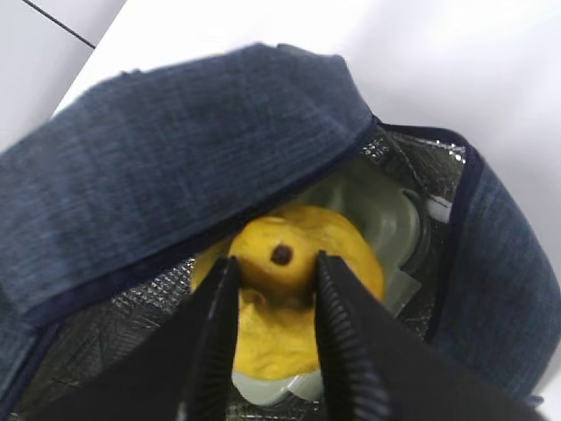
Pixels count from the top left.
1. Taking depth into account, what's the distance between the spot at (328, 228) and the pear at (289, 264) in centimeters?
Around 2.6 cm.
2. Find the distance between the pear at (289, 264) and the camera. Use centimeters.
Roughly 11.3 cm from the viewpoint.
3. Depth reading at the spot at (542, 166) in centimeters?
The spot at (542, 166) sits about 25.9 cm away.
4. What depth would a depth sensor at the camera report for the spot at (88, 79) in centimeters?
That's 63.8 cm.
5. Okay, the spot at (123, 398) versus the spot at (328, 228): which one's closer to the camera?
Pretty sure it's the spot at (123, 398).
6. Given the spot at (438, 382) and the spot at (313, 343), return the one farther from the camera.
The spot at (313, 343) is more distant.
